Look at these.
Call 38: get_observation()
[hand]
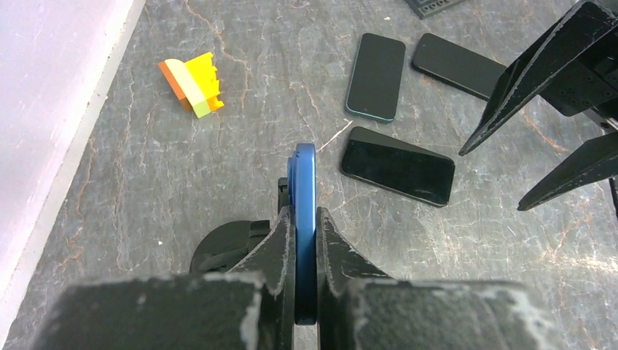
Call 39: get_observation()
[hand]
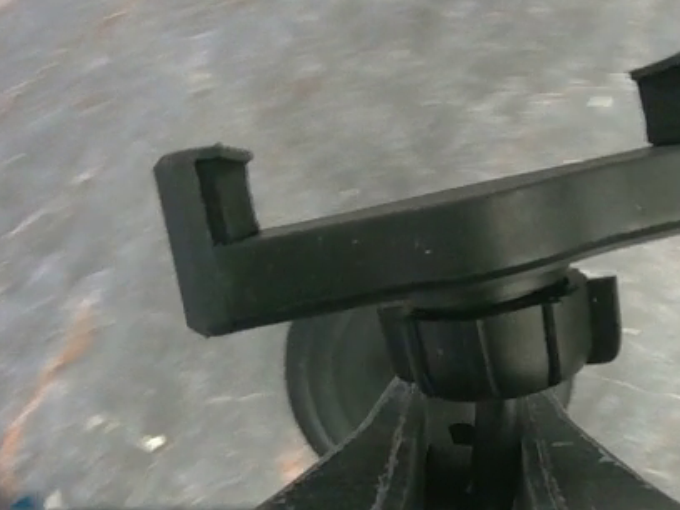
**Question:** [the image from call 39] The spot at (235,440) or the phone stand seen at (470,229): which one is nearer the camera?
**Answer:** phone stand seen at (470,229)

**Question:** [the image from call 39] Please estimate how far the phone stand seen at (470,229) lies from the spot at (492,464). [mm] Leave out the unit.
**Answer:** 41

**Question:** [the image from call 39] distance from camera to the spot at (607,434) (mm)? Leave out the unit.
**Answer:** 278

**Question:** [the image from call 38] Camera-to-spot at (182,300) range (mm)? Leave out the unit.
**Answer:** 33

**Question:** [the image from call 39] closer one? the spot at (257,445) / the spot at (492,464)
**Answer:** spot at (492,464)

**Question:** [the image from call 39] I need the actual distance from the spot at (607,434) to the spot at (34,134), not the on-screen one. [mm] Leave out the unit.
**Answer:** 255

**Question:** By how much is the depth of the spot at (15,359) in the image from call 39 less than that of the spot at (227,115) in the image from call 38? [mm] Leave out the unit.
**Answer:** 110

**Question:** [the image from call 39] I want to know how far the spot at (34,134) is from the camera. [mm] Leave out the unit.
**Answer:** 309

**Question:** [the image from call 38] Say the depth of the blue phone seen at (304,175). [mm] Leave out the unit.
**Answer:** 119

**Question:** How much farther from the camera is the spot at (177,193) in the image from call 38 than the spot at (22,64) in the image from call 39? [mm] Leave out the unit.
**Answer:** 73

